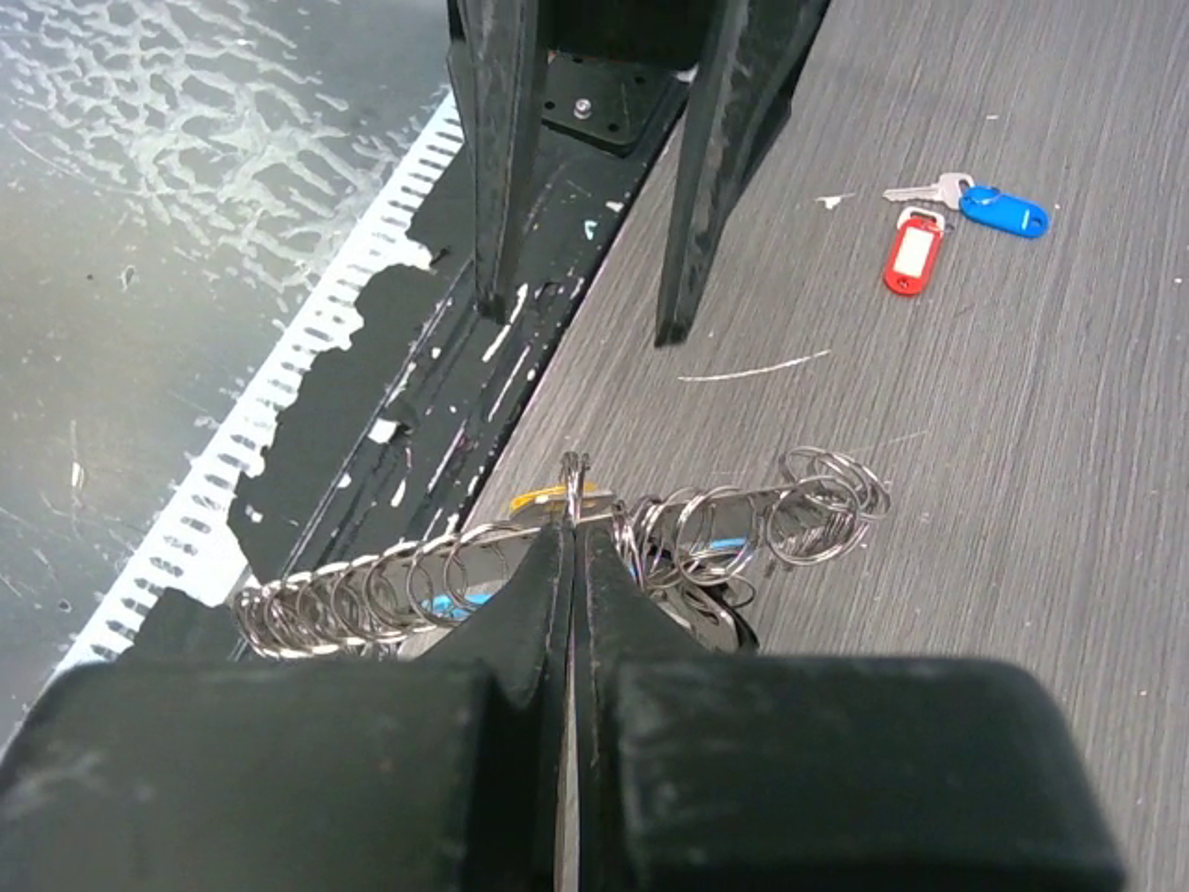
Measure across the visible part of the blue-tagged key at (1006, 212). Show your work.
True size ≈ 5.0 cm
Edge pixels: (961, 197), (1049, 226)
Size in pixels = √((1049 − 961)² + (226 − 197)²) = 93 px
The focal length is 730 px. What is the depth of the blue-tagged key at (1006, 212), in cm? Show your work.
Distance from the camera = focal length × true size ÷ size in pixels = 730 × 5.0 ÷ 93 = 39.2 cm
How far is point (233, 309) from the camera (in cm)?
37.7
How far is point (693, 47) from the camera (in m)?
0.175
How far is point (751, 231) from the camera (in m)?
0.400
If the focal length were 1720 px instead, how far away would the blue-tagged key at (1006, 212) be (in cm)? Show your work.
Distance from the camera = focal length × true size ÷ size in pixels = 1720 × 5.0 ÷ 93 = 92.5 cm
